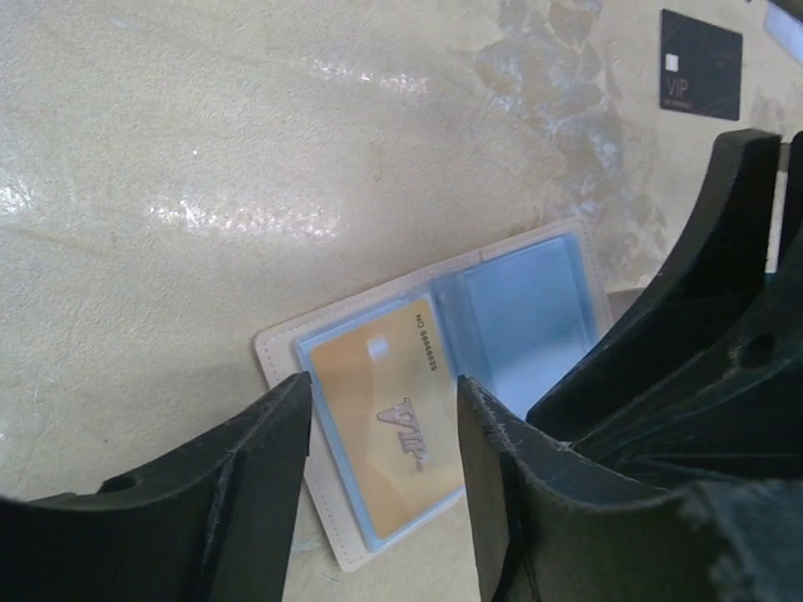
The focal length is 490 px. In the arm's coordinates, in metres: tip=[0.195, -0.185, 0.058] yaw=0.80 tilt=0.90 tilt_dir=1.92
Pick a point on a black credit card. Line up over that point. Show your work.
Black credit card: at (700, 53)
Going straight down, the gripper lands at: (329, 362)
Error right in the image ≈ 0.232 m
Error up in the image ≈ 0.167 m
Image right, in the arm's axes = (cos(yaw), sin(yaw)) = (cos(0.80), sin(0.80)) = (0.697, 0.717)
Image up, in the arm's axes = (-sin(yaw), cos(yaw)) = (-0.717, 0.697)
Move = error right * image right + error up * image up = 0.232 * (0.697, 0.717) + 0.167 * (-0.717, 0.697) = (0.042, 0.283) m
Target = tip + move = (0.195, -0.185) + (0.042, 0.283) = (0.237, 0.098) m
Distance to move = sqrt(0.042^2 + 0.283^2) = 0.286 m
Lined up to begin with (within 0.02 m)? 0.286 >= 0.02, so no
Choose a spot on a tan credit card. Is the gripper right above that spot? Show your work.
Tan credit card: at (383, 375)
Going straight down, the gripper lands at: (329, 362)
Error right in the image ≈ 0.023 m
Error up in the image ≈ -0.007 m
Image right, in the arm's axes = (cos(yaw), sin(yaw)) = (cos(0.80), sin(0.80)) = (0.697, 0.717)
Image up, in the arm's axes = (-sin(yaw), cos(yaw)) = (-0.717, 0.697)
Move = error right * image right + error up * image up = 0.023 * (0.697, 0.717) + (-0.007) * (-0.717, 0.697) = (0.021, 0.012) m
Target = tip + move = (0.195, -0.185) + (0.021, 0.012) = (0.216, -0.173) m
Distance to move = sqrt(0.021^2 + 0.012^2) = 0.024 m
Lined up (within 0.02 m)? 0.024 >= 0.02, so no
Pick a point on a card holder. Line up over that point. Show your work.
Card holder: at (506, 314)
Going straight down, the gripper lands at: (329, 362)
Error right in the image ≈ 0.084 m
Error up in the image ≈ 0.016 m
Image right, in the arm's axes = (cos(yaw), sin(yaw)) = (cos(0.80), sin(0.80)) = (0.697, 0.717)
Image up, in the arm's axes = (-sin(yaw), cos(yaw)) = (-0.717, 0.697)
Move = error right * image right + error up * image up = 0.084 * (0.697, 0.717) + 0.016 * (-0.717, 0.697) = (0.047, 0.071) m
Target = tip + move = (0.195, -0.185) + (0.047, 0.071) = (0.242, -0.114) m
Distance to move = sqrt(0.047^2 + 0.071^2) = 0.085 m
Lined up to begin with (within 0.02 m)? 0.085 >= 0.02, so no
